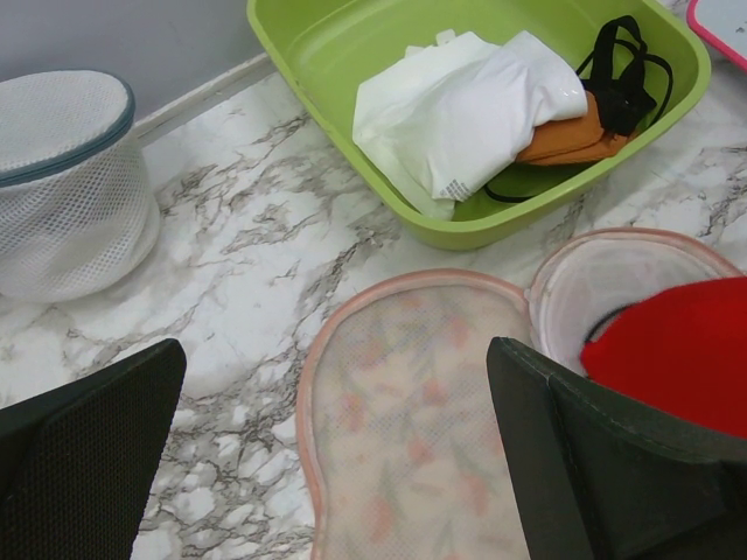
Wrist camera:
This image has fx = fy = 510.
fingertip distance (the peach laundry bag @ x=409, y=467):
24.2 cm
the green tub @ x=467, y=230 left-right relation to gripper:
Right
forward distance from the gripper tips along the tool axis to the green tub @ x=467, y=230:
16.6 cm
